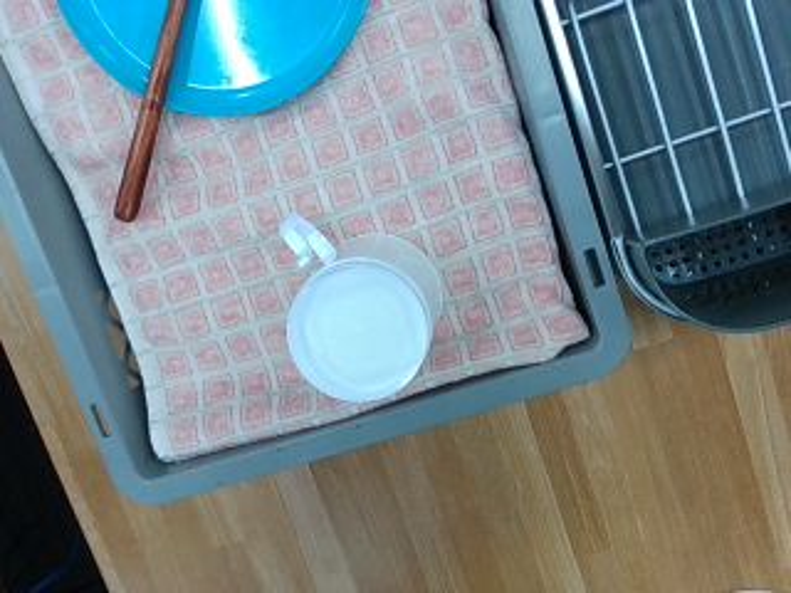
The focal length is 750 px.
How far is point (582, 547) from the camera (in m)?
0.547
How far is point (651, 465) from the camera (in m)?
0.527
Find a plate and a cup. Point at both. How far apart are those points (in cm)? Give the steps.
Plate: at (223, 45), depth ≈ 40.0 cm
Cup: at (362, 327), depth ≈ 34.9 cm
Difference across the image ≈ 16.5 cm
Depth difference = 40.0 - 34.9 = 5.1 cm
Total distance = sqrt(difference across the image^2 + depth difference^2) = sqrt(16.5^2 + 5.1^2) = 17.3 cm
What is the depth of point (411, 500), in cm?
54.8
